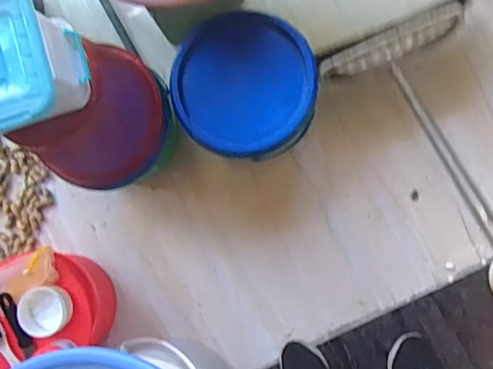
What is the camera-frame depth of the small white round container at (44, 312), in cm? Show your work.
Edges: (16, 312), (72, 312)
Real size across the line of sight ≈ 10.3 cm
Size in the image = 72 - 16 = 56 px
Focal length ≈ 520 px
Distance = focal length * real size / size in the image = 520 * 10.3 / 56 = 95.6 cm
